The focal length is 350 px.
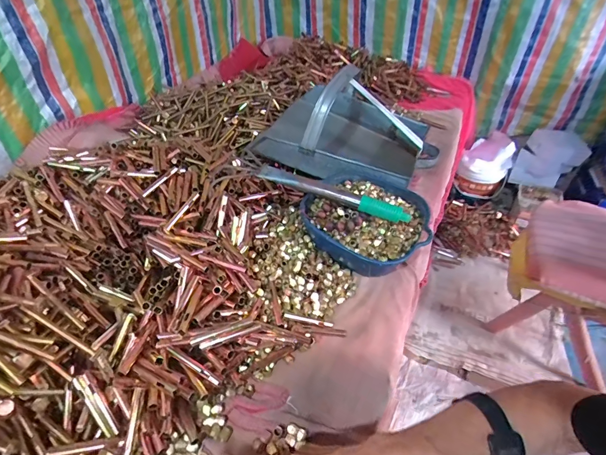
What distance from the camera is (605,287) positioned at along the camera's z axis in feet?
2.606

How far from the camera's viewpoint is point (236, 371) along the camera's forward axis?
478 millimetres

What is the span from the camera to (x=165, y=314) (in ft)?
1.649

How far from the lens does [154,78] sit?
116.0 centimetres

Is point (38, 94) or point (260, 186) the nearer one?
point (260, 186)

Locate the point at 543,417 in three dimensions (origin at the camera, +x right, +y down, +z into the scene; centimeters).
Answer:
(24.1, 19.0, 34.7)

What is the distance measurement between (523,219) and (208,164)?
1.266 meters

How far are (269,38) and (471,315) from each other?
138.8 cm

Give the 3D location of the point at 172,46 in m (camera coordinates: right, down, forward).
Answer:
(-0.446, -0.622, 1.189)

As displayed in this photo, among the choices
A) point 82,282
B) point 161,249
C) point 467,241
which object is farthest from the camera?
point 467,241

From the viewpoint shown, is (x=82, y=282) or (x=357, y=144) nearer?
(x=82, y=282)

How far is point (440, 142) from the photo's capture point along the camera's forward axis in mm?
1048

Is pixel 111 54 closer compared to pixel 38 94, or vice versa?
pixel 38 94

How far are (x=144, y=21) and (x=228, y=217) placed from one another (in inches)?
31.93

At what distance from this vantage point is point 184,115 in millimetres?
988

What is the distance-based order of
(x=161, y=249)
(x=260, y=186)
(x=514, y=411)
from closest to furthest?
1. (x=514, y=411)
2. (x=161, y=249)
3. (x=260, y=186)

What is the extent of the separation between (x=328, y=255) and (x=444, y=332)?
65.6cm

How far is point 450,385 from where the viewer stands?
935 millimetres

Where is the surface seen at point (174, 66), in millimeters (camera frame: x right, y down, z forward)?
(-454, -570, 1230)

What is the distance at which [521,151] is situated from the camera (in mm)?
1516

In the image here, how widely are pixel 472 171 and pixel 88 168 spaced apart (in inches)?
55.29

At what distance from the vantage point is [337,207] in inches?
24.08

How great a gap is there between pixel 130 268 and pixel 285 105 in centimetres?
67.8
